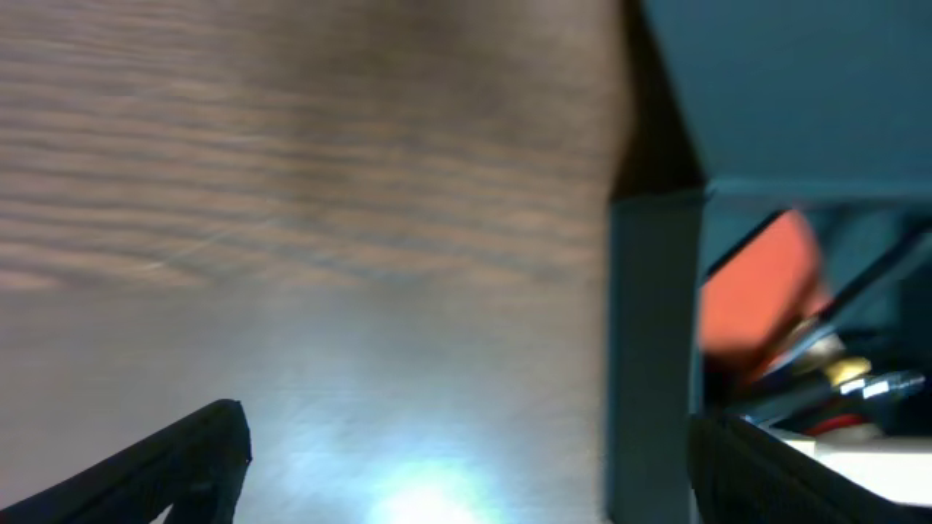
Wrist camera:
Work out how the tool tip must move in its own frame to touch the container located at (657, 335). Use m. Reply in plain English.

The hand-frame displacement from the fingertips to the container located at (657, 335) is 0.085 metres to the right, 0.051 metres down and 0.106 metres forward.

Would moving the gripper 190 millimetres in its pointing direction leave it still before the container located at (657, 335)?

No.

